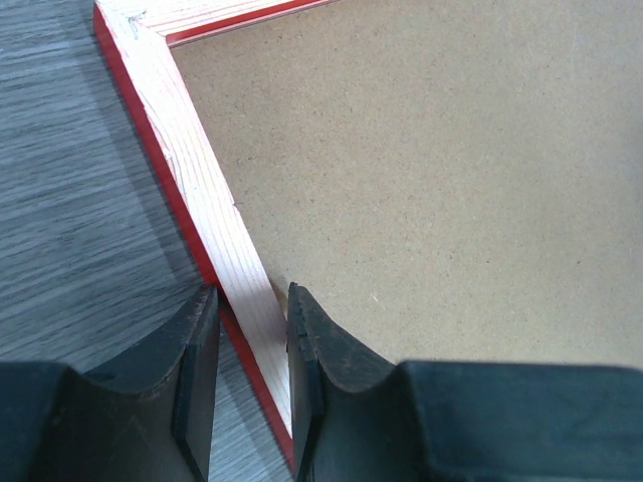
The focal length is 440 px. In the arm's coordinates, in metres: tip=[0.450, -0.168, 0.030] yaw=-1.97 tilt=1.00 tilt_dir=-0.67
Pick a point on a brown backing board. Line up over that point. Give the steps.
Brown backing board: at (445, 135)
Where the gripper would land: (250, 296)
Error right in the image ≈ 0.093 m
Error up in the image ≈ 0.068 m
Image right, in the arm's axes = (cos(yaw), sin(yaw)) = (cos(-1.97), sin(-1.97)) = (-0.389, -0.921)
Image up, in the arm's axes = (-sin(yaw), cos(yaw)) = (0.921, -0.389)
Move = error right · image right + error up · image up = 0.093 · (-0.389, -0.921) + 0.068 · (0.921, -0.389) = (0.026, -0.112) m
Target = tip + move = (0.450, -0.168) + (0.026, -0.112) = (0.476, -0.280) m
Length of the move = √(0.026² + (-0.112)²) = 0.115 m
Lined up already (within 0.02 m)? 0.115 ≥ 0.02, so no
